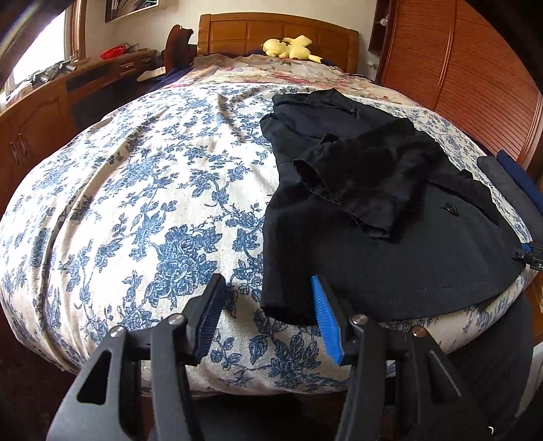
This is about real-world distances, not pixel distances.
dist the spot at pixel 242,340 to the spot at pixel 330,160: 0.157 meters
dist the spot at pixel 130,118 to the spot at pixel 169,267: 0.487 meters
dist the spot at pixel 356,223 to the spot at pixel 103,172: 0.315 meters
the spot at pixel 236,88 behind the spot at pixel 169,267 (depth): 0.451 meters
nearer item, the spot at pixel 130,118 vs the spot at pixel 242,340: the spot at pixel 242,340
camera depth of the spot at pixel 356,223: 0.158 meters
